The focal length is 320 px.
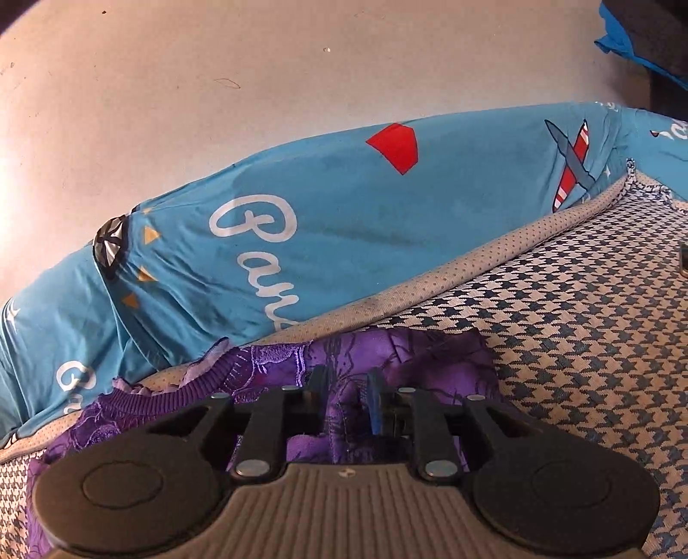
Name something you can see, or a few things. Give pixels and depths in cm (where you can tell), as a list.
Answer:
- pale wall (258,78): 30.5 cm
- dotted band (430,293)

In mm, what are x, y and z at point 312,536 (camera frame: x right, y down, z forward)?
(-5, 38, 41)

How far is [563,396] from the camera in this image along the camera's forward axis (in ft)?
0.635

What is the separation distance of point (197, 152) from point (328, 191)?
0.567 ft

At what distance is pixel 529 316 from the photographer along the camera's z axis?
0.866 feet

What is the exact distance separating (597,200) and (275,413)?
554mm

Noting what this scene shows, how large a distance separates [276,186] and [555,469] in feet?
1.022

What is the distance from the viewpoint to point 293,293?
32.8 centimetres

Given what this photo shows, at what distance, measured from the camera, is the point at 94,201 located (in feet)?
0.987

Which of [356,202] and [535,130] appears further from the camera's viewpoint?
[535,130]

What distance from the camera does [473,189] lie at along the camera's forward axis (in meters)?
0.347

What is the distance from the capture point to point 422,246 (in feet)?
1.133

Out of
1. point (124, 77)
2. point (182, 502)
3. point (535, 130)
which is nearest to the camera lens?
point (182, 502)

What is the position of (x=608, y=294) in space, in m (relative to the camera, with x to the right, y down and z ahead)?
(0.272, -0.005, 0.250)

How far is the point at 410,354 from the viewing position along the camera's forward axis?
24.4 centimetres

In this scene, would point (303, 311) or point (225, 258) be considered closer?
point (225, 258)

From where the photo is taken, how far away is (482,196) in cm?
35.1

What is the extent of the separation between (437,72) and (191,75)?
1.070ft
